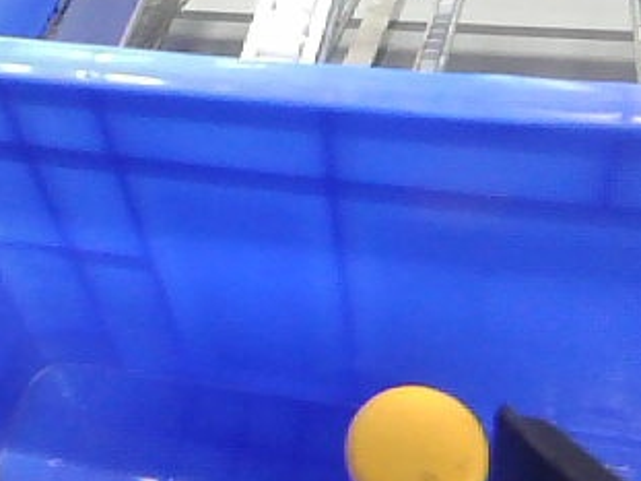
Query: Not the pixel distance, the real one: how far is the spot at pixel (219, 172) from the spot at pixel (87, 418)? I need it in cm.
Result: I get 14.4 cm.
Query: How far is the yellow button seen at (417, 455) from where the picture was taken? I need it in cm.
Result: That's 27.8 cm.
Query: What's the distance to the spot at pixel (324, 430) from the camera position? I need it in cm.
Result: The depth is 36.7 cm.
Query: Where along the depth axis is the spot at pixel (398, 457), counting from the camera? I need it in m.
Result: The spot at pixel (398, 457) sits about 0.279 m away.
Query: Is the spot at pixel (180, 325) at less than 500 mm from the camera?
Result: yes
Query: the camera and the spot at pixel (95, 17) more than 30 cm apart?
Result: yes
